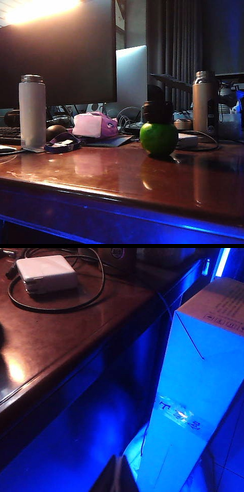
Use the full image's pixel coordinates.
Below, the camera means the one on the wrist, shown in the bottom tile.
1. How far off is the white charger at 45,274 from whoever took this picture, in centimeters?
36.6
2. What's the distance from my viewpoint to the cardboard box at 213,370, in centimeters?
31.1
3. The point at 28,397 — depth, in centimeters?
23.4
4. Depth comparison between the point at 46,259 and the point at 22,343: which is farther?
point at 46,259
